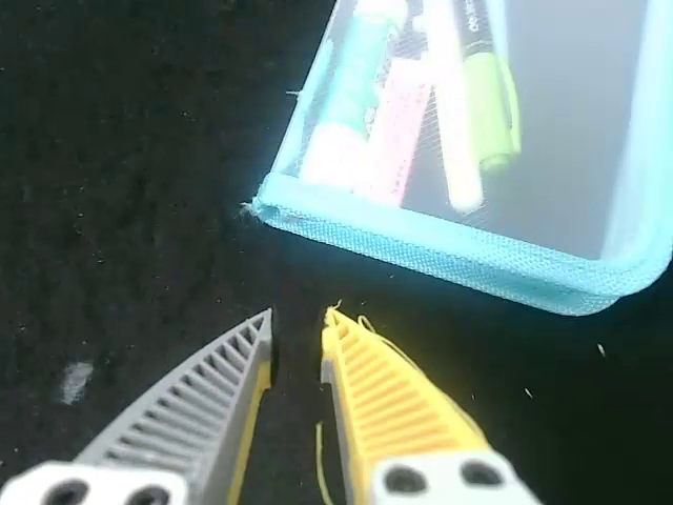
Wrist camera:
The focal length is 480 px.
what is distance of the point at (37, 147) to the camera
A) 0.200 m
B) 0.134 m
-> A)
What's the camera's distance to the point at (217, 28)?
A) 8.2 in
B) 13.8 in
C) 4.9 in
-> A)
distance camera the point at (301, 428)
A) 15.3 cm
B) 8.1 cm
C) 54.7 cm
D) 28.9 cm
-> A)
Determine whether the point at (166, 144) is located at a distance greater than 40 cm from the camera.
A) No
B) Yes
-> A)
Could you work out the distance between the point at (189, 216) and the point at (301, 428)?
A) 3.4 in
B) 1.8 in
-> A)
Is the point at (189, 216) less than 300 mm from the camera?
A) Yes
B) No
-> A)
